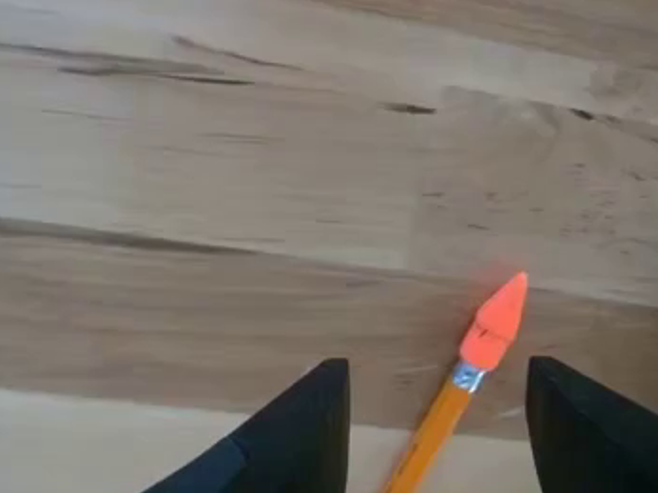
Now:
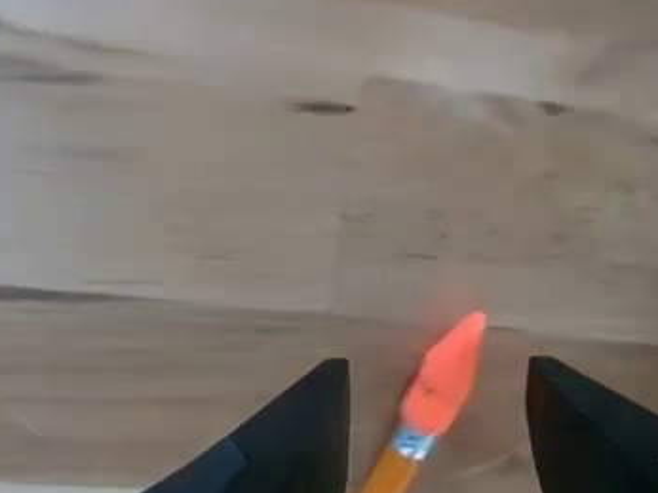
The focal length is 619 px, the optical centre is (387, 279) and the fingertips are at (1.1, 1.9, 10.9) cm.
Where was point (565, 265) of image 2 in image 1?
[592, 238]
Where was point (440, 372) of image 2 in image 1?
[492, 319]
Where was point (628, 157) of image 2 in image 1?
[640, 153]
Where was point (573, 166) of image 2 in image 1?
[598, 160]
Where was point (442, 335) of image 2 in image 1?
[495, 290]
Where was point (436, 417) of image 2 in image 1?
[488, 356]
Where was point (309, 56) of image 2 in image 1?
[403, 70]
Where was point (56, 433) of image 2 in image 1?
[183, 361]
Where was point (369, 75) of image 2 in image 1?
[447, 85]
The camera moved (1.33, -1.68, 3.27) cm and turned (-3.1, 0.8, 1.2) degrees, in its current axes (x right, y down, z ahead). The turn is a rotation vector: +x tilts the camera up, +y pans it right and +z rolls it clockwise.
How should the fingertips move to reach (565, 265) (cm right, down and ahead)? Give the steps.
In image 1: (592, 238)
Lens distortion: small
Without the rotation = (592, 238) rotated by (3.1, -0.8, -1.2) degrees = (582, 200)
Disparity in y = 200 - 265 = -65 px
Pixels from centre = 200 - 279 = -79 px
Depth = (focal length * move down - pixels from centre * move ahead) / disparity = (619 * (-1.68) - (-79) * 3.27) / (-65) = (-1039.92 - (-258.33)) / (-65) = -781.59 / (-65) = 12.0 cm
Right of the camera = (x - centre x) * depth / focal length = (565 - 387) * 12.0 / 619 = 3.5 cm
Down from the camera = (y - centre y) * depth / focal length = (265 - 279) * 12.0 / 619 = -0.3 cm
Offset = (right, down, depth) - fingertips = (3.5, -0.3, 12.0) - (1.1, 1.9, 10.9) = (2.4, -2.2, 1.1) cm
Between the fingers? no
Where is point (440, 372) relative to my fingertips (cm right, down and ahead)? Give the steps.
In image 1: (492, 319)
Lens distortion: small
Without the rotation = (492, 319) rotated by (3.1, -0.8, -1.2) degrees = (483, 283)
Disparity in y = 283 - 372 = -89 px
Pixels from centre = 283 - 279 = 4 px
Depth = (focal length * move down - pixels from centre * move ahead) / disparity = (619 * (-1.68) - 4 * 3.27) / (-89) = (-1039.92 - 13.08) / (-89) = -1053 / (-89) = 11.8 cm
Right of the camera = (x - centre x) * depth / focal length = (440 - 387) * 11.8 / 619 = 1.0 cm
Down from the camera = (y - centre y) * depth / focal length = (372 - 279) * 11.8 / 619 = 1.8 cm
Offset = (right, down, depth) - fingertips = (1.0, 1.8, 11.8) - (1.1, 1.9, 10.9) = (-0.1, -0.1, 0.9) cm
Between the fingers? maybe
